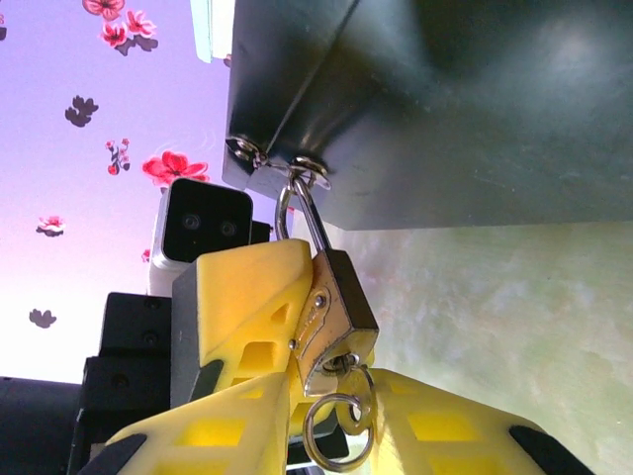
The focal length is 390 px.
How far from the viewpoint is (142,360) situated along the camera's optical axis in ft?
0.467

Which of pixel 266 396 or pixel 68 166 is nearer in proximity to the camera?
pixel 266 396

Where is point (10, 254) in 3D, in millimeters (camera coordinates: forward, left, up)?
(654, 530, -29)

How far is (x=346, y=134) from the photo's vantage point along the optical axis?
0.390 ft

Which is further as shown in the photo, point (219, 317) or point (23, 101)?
point (23, 101)

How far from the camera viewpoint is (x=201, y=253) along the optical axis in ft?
0.591

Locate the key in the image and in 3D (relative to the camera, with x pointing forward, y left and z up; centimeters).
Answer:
(358,401), at (9.1, -0.9, -3.8)

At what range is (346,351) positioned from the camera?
90mm

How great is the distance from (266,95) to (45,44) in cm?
77.8

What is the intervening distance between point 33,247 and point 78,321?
0.149 meters

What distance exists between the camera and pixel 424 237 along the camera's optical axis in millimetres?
243

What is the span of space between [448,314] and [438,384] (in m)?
0.038

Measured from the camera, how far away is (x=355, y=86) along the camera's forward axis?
0.094 metres

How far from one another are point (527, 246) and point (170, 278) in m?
0.159

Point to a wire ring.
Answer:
(336,440)

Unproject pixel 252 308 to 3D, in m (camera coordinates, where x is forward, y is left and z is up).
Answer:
(0.099, 0.017, -0.018)

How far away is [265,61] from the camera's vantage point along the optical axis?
100 mm

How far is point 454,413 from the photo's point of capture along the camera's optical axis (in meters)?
0.070

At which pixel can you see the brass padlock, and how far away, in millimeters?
(336,307), 90 millimeters

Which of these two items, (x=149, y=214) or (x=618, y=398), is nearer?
(x=618, y=398)
